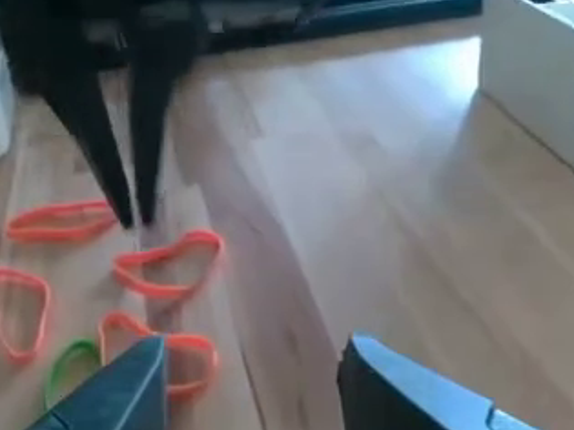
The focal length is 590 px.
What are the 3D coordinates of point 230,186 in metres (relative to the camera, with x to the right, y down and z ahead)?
(-0.039, -0.019, 0.397)

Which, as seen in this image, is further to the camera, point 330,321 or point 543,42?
point 543,42

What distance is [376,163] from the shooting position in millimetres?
417

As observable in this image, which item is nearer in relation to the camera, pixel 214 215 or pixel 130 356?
pixel 130 356

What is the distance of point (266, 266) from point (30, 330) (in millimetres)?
133

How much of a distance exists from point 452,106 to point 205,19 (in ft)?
0.98

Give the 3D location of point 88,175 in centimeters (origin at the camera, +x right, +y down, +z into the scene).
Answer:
(-14.2, -2.8, 41.1)

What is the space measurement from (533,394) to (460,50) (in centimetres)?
38.0

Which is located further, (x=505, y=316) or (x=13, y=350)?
(x=505, y=316)

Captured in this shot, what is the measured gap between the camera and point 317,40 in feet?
1.97

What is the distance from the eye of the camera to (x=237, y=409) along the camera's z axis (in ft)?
0.84

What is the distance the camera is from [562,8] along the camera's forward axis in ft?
1.64

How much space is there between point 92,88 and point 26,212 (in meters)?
0.20

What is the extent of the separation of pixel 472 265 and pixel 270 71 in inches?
11.27

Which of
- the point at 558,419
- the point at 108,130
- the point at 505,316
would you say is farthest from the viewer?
the point at 505,316

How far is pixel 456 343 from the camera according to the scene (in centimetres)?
28.8

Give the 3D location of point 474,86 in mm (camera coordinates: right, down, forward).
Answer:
(147, -102, 506)

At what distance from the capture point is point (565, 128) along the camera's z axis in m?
0.40

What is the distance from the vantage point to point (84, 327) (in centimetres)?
29.4

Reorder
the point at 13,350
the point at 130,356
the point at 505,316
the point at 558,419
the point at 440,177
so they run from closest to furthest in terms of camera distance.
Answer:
the point at 130,356, the point at 558,419, the point at 13,350, the point at 505,316, the point at 440,177

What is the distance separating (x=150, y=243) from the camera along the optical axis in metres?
0.35

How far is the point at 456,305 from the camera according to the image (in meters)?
0.31

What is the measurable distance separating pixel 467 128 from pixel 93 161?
12.27 inches
